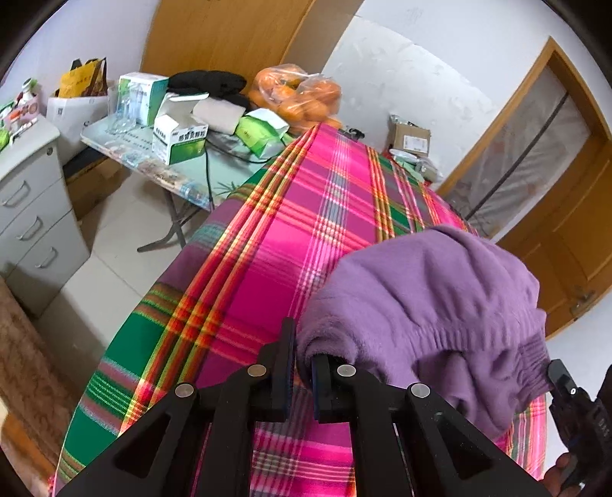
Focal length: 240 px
Distance of the cluttered folding table @ (184,168) from the lens? 37.6 cm
which is nearer, the spot at pixel (451,164) or the pink-green-orange plaid cloth @ (268,245) the pink-green-orange plaid cloth @ (268,245)
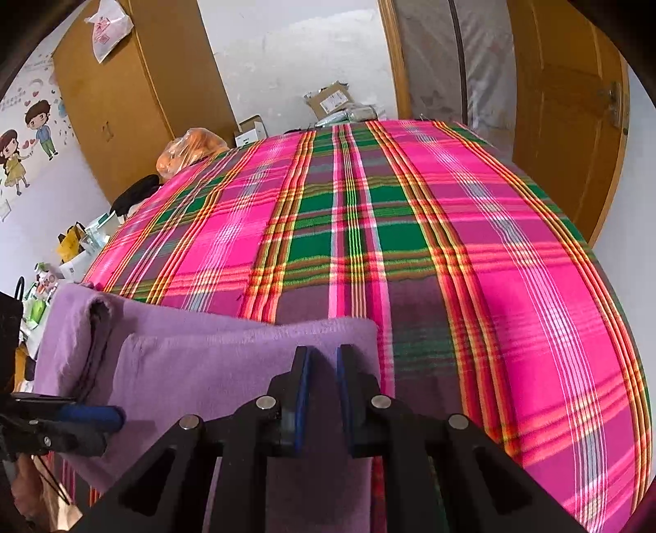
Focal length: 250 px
Distance of the orange bag @ (193,148) from the lens? 70.0 cm
which is nearer, the purple garment @ (205,361) or the spot at pixel (389,440) the spot at pixel (389,440)
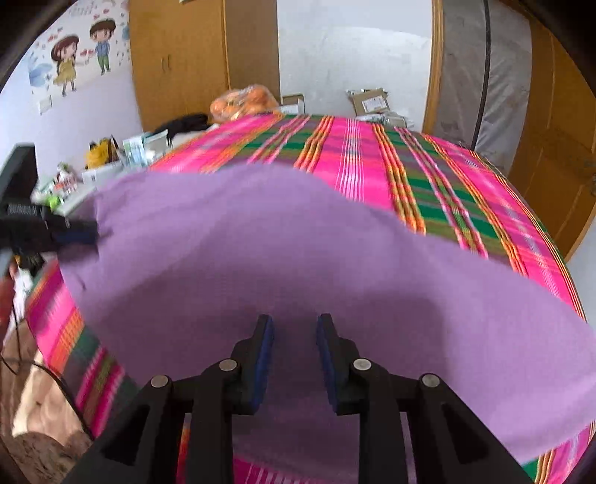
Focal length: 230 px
Distance of the purple garment @ (298,253) from the lens? 15.7 cm
which is nearer, the orange bag @ (242,102) or the plaid cover @ (428,167) the plaid cover
